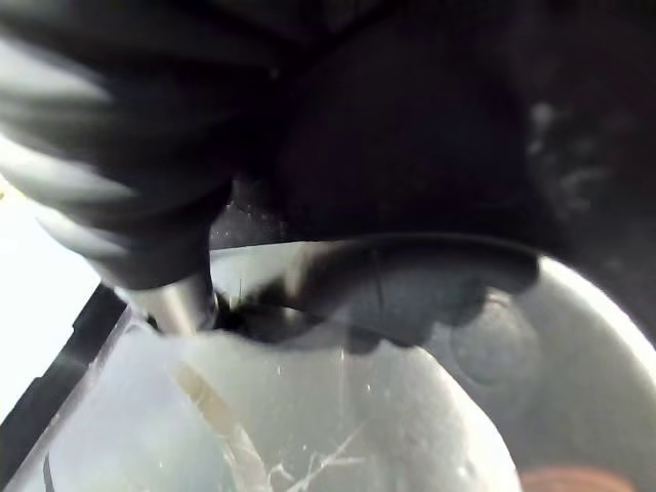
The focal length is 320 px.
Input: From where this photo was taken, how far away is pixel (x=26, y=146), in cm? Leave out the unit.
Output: 6.0
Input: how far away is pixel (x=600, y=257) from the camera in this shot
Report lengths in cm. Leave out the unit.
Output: 8.7
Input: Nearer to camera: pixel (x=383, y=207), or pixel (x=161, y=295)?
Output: pixel (x=161, y=295)
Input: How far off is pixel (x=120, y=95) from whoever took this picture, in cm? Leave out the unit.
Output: 5.5
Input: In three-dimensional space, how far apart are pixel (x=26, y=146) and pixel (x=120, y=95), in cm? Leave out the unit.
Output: 2.2
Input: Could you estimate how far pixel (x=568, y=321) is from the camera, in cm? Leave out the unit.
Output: 8.8
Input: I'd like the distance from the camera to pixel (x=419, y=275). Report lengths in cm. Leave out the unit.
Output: 10.9
